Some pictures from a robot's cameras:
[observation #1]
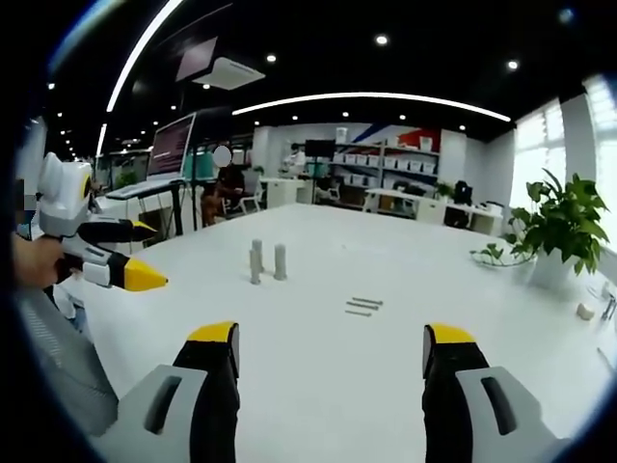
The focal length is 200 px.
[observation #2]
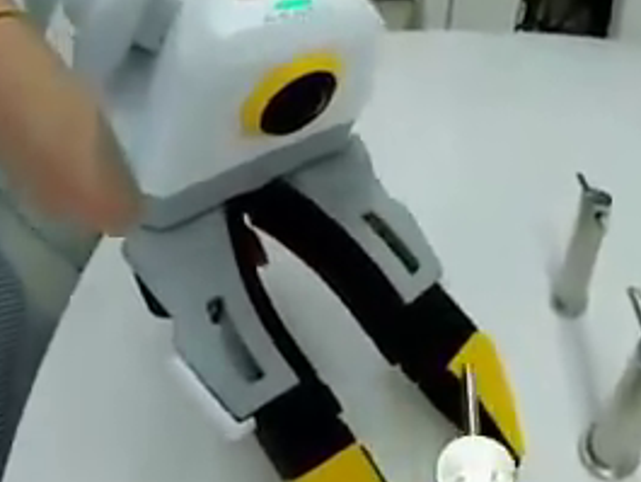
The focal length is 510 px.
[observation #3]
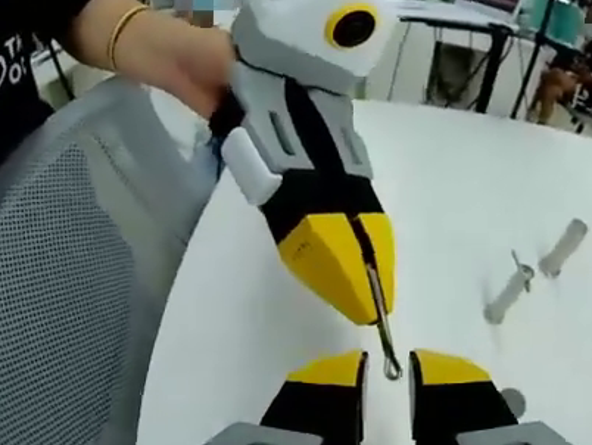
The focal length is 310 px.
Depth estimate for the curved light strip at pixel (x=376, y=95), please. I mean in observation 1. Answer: Roughly 10.9 feet
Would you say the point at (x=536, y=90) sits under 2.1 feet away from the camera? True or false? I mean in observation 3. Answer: False
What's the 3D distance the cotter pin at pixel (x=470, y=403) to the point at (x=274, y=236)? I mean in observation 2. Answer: Roughly 0.3 feet
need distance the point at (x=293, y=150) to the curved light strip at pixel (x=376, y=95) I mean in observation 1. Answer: Roughly 9.9 feet
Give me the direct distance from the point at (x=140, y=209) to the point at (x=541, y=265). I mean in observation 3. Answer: Roughly 1.3 feet
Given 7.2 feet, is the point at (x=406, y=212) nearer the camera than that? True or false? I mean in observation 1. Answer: False
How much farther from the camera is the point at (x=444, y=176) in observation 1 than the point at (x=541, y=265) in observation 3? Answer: 14.0 feet
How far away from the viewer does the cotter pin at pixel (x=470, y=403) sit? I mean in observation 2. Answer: Roughly 0.5 feet
